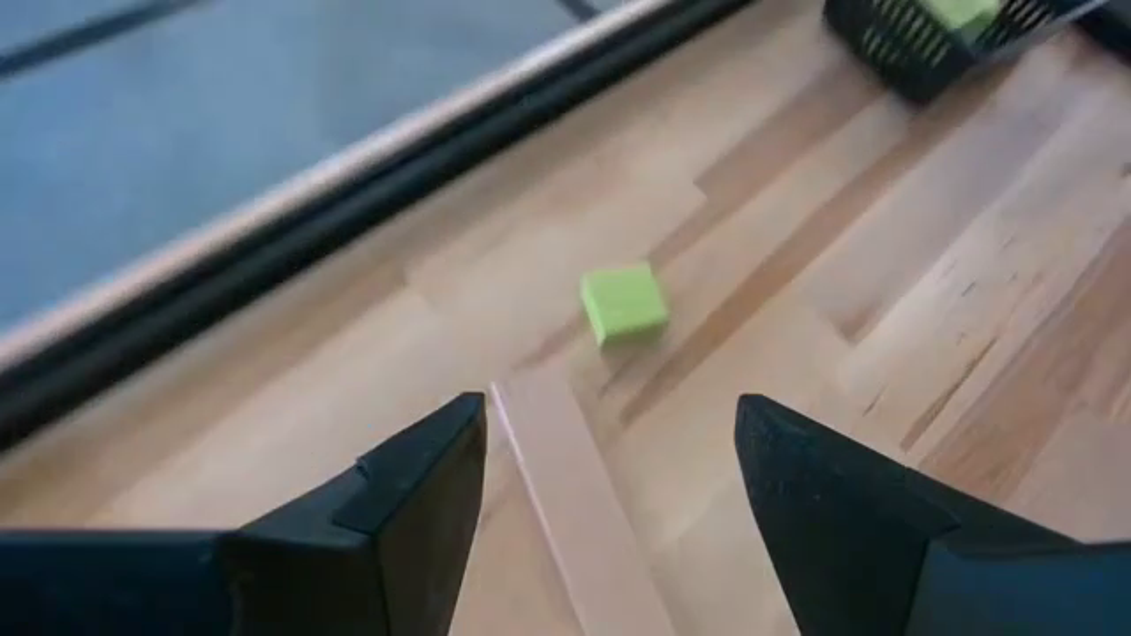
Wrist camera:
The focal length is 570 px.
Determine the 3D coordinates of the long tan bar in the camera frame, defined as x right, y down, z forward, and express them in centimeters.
(0.2, 7.0, 22.1)

